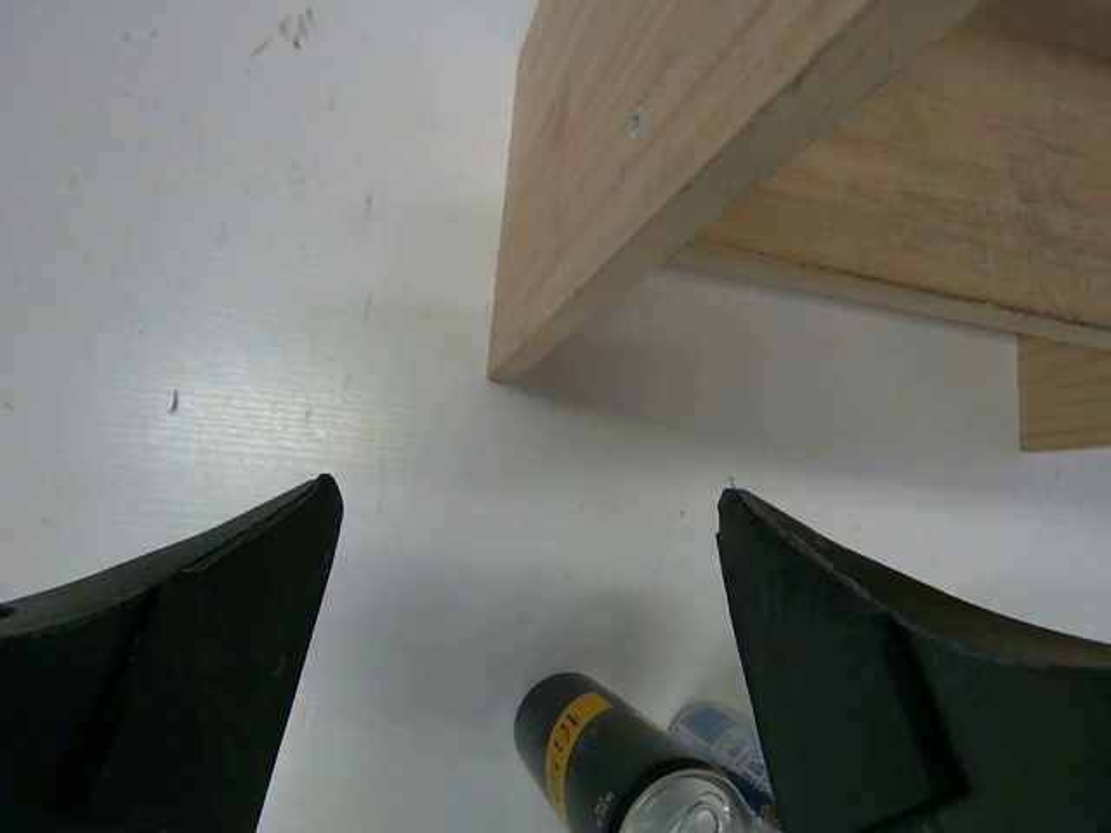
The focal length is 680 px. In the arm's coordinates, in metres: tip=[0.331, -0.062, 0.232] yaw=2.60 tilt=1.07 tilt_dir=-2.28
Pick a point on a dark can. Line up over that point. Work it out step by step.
Dark can: pixel (591, 755)
Going straight down, the gripper lands at: (421, 520)
Offset right in the image ≈ 0.059 m
Offset up in the image ≈ -0.093 m
Image right, in the arm's axes = (cos(yaw), sin(yaw)) = (cos(2.60), sin(2.60)) = (-0.857, 0.516)
Image up, in the arm's axes = (-sin(yaw), cos(yaw)) = (-0.516, -0.857)
Move = offset right * image right + offset up * image up = 0.059 * (-0.857, 0.516) + (-0.093) * (-0.516, -0.857) = (-0.003, 0.110) m
Goal = tip + move = (0.331, -0.062) + (-0.003, 0.110) = (0.328, 0.048) m
Distance to move = sqrt((-0.003)^2 + 0.110^2) = 0.110 m
Already lined up (within 0.02 m)? 0.110 >= 0.02, so no
